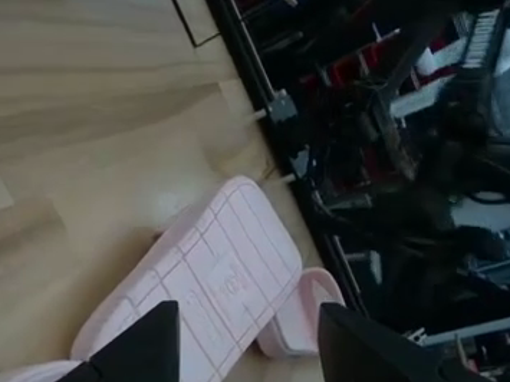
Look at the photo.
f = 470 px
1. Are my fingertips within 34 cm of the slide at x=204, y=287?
yes
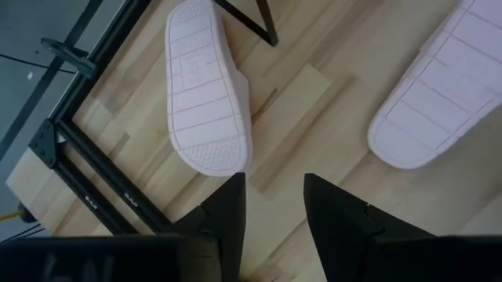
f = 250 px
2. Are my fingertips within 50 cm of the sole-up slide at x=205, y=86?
yes
